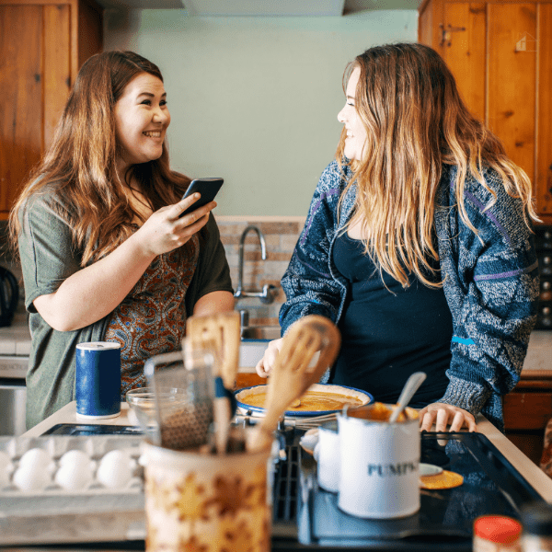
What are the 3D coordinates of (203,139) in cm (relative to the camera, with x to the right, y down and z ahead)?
(-35, -67, 283)

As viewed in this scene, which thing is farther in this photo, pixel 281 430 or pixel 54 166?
pixel 54 166

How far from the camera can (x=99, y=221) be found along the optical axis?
4.36 feet

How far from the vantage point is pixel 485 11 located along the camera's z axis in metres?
2.38

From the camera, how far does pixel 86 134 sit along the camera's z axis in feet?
4.68

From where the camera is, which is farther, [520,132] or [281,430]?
[520,132]

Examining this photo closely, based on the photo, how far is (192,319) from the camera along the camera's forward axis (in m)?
0.52

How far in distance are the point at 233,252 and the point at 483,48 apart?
4.60ft

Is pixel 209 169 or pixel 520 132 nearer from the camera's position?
pixel 520 132

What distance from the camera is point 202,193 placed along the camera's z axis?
119cm

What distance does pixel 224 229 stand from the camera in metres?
2.78

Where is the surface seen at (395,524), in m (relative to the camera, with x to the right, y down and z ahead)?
(0.12, 0.24, 0.57)

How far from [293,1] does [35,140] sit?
1278 mm

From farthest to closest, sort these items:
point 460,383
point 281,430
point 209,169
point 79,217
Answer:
point 209,169 > point 79,217 > point 460,383 > point 281,430

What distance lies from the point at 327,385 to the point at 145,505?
0.61 meters

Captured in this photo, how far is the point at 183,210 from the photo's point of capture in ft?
3.92

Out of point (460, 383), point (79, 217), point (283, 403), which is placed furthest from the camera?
point (79, 217)

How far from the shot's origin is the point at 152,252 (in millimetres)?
1238

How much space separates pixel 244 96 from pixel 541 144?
136cm

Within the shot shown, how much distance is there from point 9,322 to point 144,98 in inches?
63.1

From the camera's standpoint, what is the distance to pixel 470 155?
46.9 inches

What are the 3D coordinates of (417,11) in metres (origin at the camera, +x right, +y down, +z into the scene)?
(0.67, -1.26, 2.75)

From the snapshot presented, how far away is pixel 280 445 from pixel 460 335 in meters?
0.55
